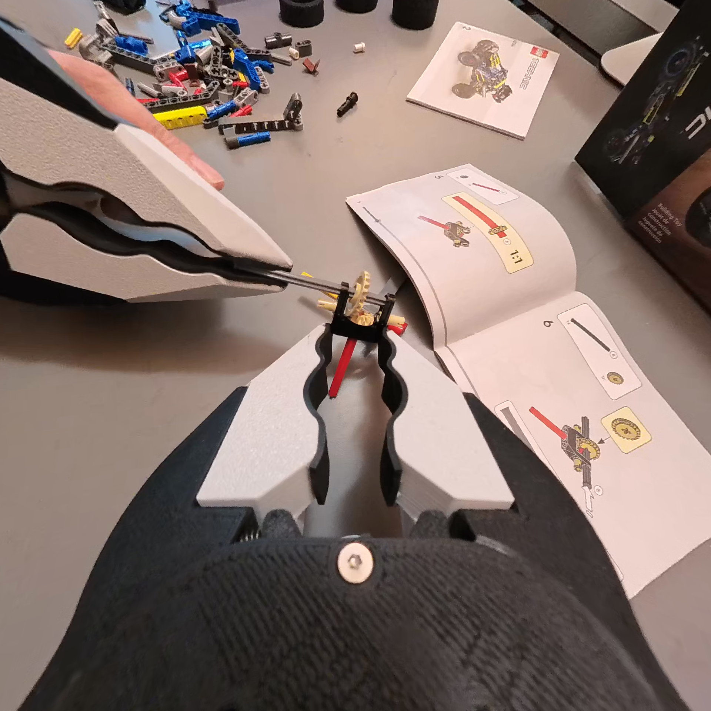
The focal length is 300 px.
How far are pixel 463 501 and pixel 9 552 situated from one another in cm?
19.1

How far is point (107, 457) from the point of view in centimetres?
14.4

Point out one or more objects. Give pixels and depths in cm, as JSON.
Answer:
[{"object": "tan gear", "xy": [361, 283], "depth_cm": 13.0}, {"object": "open instruction booklet", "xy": [519, 346], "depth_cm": 17.3}, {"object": "set box", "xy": [661, 154], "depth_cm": 18.1}, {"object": "grey table", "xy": [115, 384], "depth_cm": 15.6}, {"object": "thin dark axle", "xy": [315, 283], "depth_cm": 12.8}, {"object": "red axle", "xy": [342, 365], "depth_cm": 14.4}]

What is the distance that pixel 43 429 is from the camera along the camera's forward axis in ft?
0.481

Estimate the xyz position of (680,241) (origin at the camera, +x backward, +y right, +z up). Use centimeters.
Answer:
(-18.7, 20.3, 7.1)

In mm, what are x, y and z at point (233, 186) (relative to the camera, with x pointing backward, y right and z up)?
(-211, -86, 120)

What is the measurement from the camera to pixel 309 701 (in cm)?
3.7

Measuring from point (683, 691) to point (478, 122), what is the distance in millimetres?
354

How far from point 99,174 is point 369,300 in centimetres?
10.2

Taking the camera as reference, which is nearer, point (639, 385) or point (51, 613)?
point (51, 613)

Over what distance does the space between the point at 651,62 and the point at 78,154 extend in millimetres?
294

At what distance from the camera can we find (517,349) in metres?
0.172

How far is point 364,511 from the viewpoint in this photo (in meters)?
0.140

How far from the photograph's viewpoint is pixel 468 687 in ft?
0.125

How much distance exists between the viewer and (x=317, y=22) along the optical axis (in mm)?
290

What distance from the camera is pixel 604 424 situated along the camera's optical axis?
0.159 m

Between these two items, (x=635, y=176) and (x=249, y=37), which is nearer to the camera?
(x=635, y=176)

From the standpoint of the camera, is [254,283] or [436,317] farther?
[436,317]
